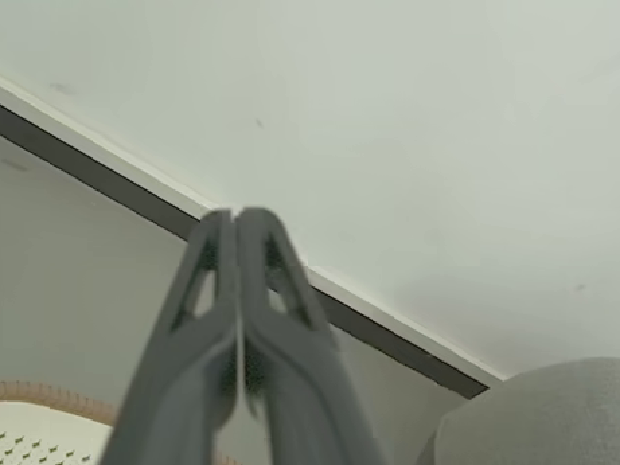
Of the surface at (106, 289) and the surface at (70, 415), the one farther from the camera is the surface at (106, 289).
In camera coordinates, the surface at (69, 382) has a depth of 614 mm.
Measured point to point, the surface at (70, 415) and the surface at (34, 51) are 411 mm apart.
The surface at (420, 40) has a depth from the camera of 672 mm.
Comparing the surface at (114, 325) with the surface at (564, 186), the object at greater depth is the surface at (564, 186).
The depth of the surface at (34, 51) is 659 mm.
